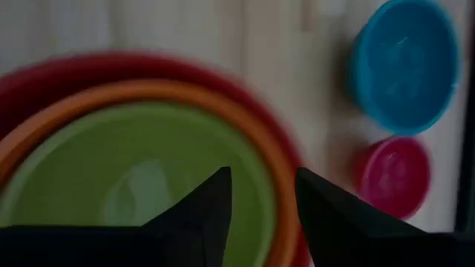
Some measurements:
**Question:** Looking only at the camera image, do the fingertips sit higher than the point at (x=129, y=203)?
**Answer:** Yes.

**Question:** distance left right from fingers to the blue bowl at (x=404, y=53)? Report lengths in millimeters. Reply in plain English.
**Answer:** Best guess: 202 millimetres to the right.

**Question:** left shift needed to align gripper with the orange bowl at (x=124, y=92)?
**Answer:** yes

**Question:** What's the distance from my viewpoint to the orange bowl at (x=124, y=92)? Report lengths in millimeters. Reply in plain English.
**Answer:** 150 millimetres, roughly.

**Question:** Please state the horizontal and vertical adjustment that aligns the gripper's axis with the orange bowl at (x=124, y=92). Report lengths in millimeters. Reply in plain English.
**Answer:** You'd move 82 millimetres to the left and 28 millimetres up.

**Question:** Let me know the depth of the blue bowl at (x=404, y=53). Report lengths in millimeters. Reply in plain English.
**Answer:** It's 304 millimetres away.

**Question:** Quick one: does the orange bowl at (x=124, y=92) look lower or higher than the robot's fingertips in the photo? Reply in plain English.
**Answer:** The orange bowl at (x=124, y=92) is higher in the photo.

